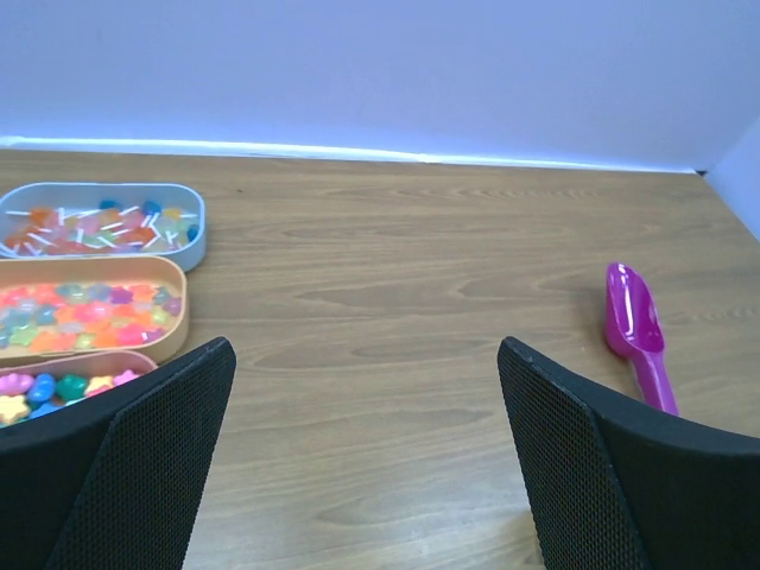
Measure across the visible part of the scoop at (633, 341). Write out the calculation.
True size ≈ 5.8 cm
Edge pixels: (611, 348), (661, 334)
Size in the image = √((661 - 611)² + (348 - 334)²) = 52 px
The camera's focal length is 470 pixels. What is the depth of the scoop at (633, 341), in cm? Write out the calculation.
Depth = focal length × true size / size in the image = 470 × 5.8 / 52 = 52.4 cm
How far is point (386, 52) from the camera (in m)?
0.569
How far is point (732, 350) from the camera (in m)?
0.583
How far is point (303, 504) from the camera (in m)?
0.379
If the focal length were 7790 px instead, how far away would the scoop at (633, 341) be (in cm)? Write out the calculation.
Depth = focal length × true size / size in the image = 7790 × 5.8 / 52 = 868.9 cm
